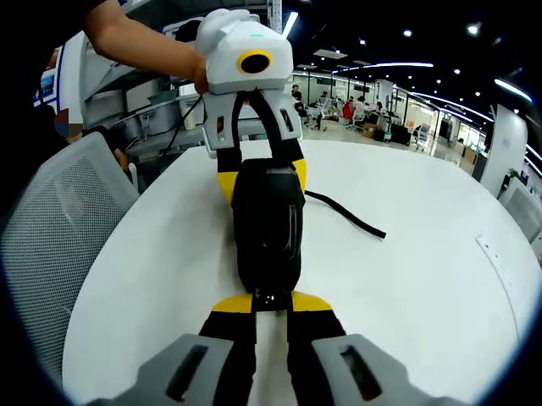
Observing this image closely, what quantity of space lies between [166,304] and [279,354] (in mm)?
97

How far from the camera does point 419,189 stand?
271 mm

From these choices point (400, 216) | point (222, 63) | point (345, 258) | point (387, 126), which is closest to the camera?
point (222, 63)

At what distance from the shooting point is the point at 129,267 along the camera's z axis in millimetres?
137

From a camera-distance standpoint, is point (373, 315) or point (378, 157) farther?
point (378, 157)

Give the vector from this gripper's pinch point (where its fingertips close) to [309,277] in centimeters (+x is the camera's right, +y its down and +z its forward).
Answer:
(2.6, -0.3, 1.7)

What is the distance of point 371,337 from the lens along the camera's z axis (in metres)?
0.092

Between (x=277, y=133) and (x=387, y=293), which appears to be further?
(x=277, y=133)

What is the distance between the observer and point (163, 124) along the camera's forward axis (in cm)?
100.8

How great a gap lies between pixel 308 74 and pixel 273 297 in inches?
252.36

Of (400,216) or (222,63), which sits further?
(400,216)

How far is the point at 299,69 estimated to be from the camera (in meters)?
4.519

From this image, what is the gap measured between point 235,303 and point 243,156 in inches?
13.10

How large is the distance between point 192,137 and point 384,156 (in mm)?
944

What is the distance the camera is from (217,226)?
194mm

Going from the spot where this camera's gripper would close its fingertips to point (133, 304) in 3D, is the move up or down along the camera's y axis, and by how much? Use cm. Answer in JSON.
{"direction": "down", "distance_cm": 2.4}

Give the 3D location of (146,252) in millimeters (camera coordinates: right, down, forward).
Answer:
(-139, 48, 156)

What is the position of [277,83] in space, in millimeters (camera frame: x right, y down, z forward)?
(3, -116, 137)

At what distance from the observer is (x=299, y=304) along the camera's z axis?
0.088 metres

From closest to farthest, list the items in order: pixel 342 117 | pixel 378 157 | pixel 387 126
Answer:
pixel 378 157, pixel 387 126, pixel 342 117

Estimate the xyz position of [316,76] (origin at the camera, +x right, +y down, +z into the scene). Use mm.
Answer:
(1389, -4325, 4609)

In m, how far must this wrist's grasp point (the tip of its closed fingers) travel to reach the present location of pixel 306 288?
0.024

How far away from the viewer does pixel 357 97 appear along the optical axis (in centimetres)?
462.8

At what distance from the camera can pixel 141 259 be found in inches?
5.83

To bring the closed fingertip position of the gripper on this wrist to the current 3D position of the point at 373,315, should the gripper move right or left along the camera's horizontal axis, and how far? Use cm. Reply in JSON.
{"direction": "right", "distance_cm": 7.4}

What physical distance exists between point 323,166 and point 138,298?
0.348m

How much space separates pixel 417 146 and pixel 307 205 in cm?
539.6
